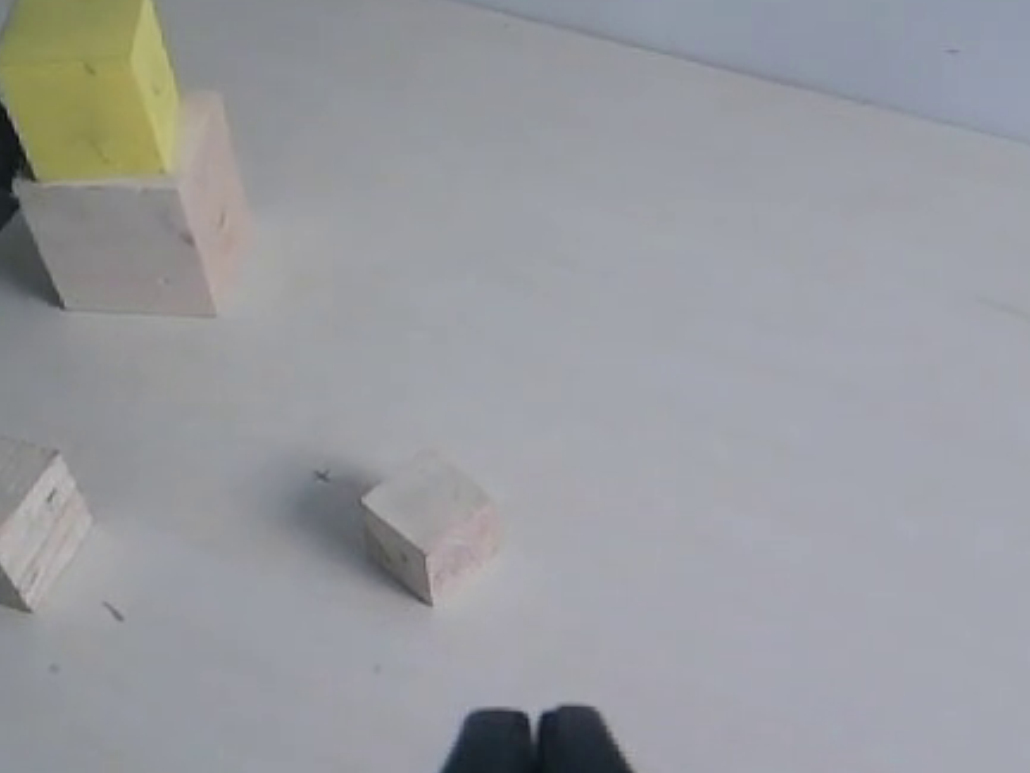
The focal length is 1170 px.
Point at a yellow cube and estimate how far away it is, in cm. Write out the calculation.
Position in the image: (82, 58)
Edges: (0, 88), (173, 77)
Apparent size = sqrt((173 - 0)^2 + (88 - 77)^2) = 173 px
Actual size: about 7.3 cm
Depth = focal length * actual size / apparent size = 1170 * 7.3 / 173 = 49.4 cm
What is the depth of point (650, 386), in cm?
56.4
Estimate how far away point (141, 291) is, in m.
0.594
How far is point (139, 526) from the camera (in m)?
0.518
